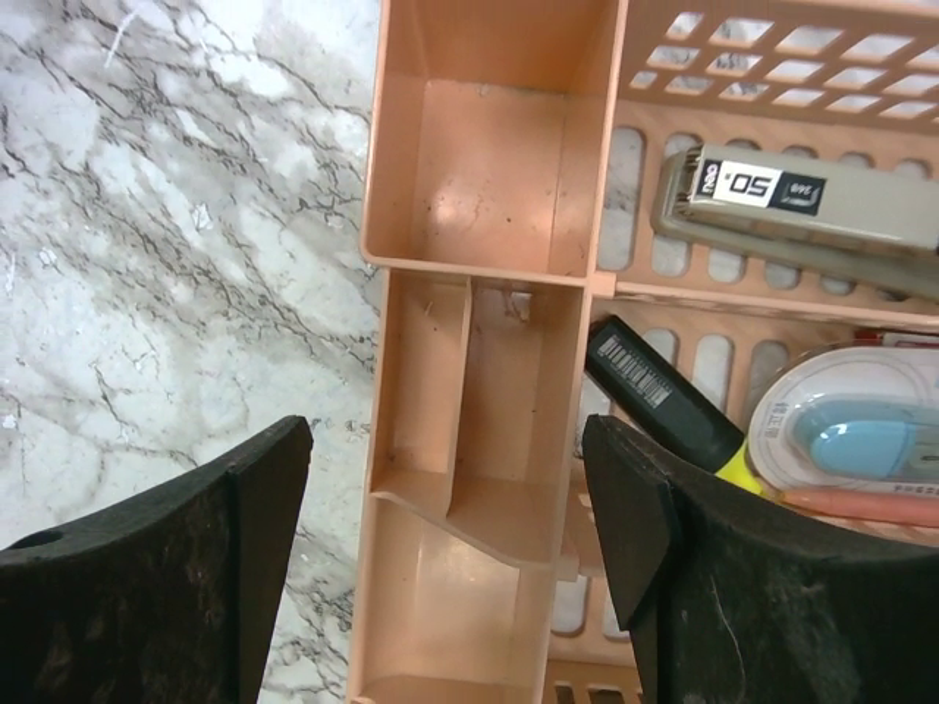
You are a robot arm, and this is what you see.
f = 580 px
required lateral move for the orange organiser @ <492, 163>: right
the orange organiser @ <492, 163> forward distance from tips along the gripper's axis: 13.0cm
